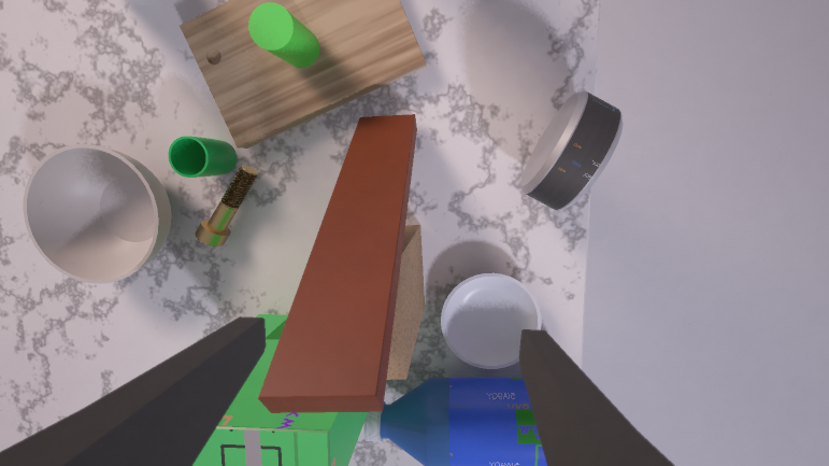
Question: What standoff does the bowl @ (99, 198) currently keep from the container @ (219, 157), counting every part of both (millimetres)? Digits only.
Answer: 22

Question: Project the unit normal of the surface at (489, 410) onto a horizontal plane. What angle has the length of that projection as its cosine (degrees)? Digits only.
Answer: 41

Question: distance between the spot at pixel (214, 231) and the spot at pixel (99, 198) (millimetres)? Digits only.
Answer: 120

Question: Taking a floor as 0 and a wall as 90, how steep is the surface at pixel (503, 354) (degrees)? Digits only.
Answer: 50

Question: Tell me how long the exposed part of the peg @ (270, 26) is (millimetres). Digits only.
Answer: 50

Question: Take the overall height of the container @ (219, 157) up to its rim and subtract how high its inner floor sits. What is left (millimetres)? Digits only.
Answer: 36

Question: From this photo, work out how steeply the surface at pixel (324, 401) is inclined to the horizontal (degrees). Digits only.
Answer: 33

